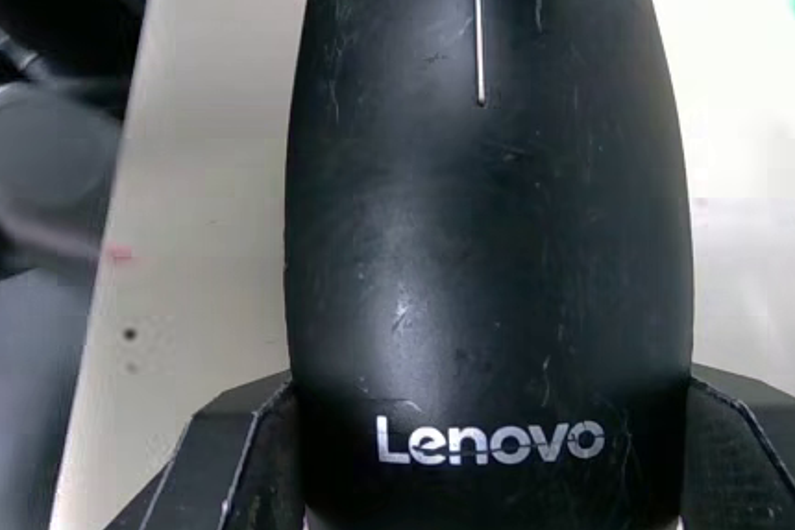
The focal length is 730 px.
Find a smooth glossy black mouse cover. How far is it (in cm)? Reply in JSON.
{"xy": [489, 257], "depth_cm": 8.3}
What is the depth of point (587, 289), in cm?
8.4
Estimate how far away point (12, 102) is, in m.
0.362
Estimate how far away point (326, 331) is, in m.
0.088
